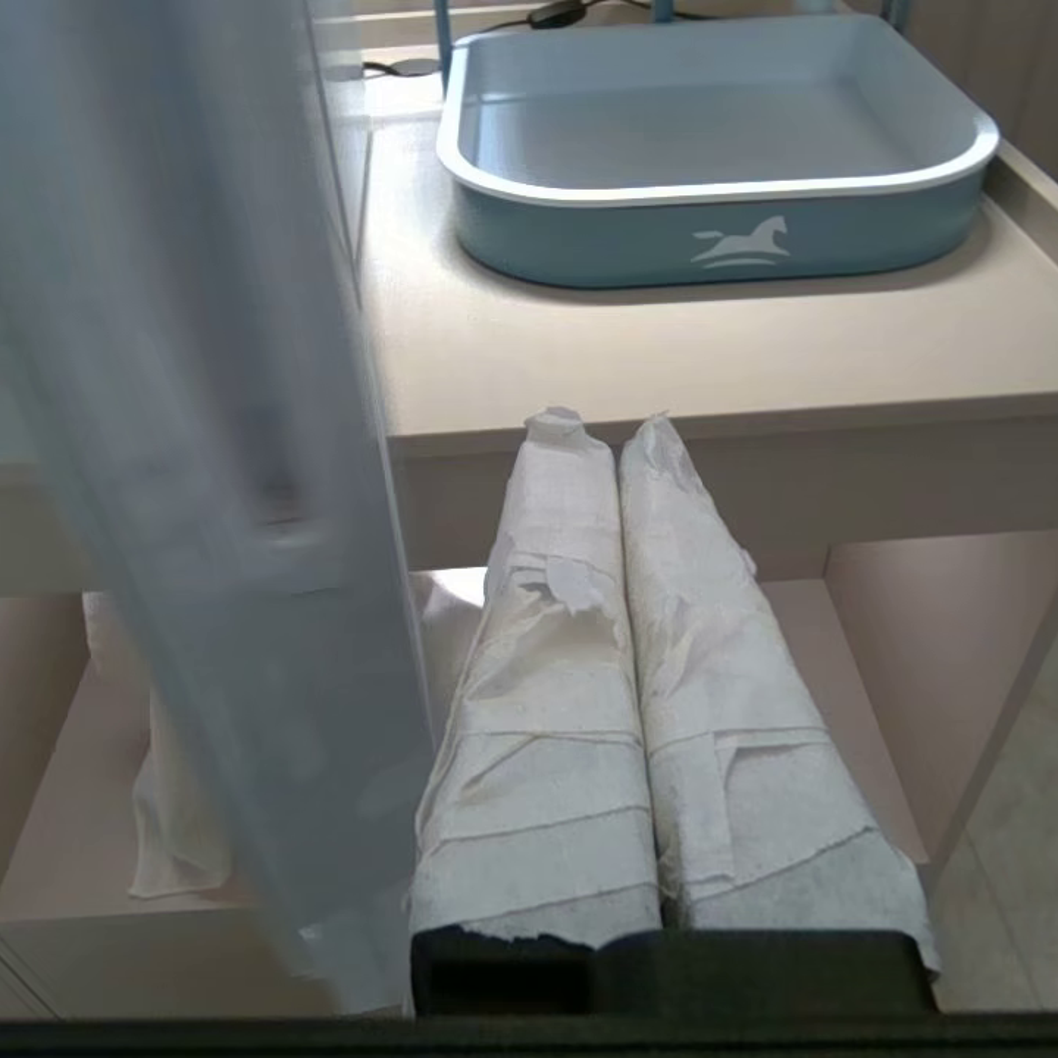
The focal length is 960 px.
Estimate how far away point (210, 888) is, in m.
0.833
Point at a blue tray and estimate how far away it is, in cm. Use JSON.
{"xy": [719, 149], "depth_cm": 72.6}
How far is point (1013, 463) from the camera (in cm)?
50.8
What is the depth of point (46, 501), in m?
0.493
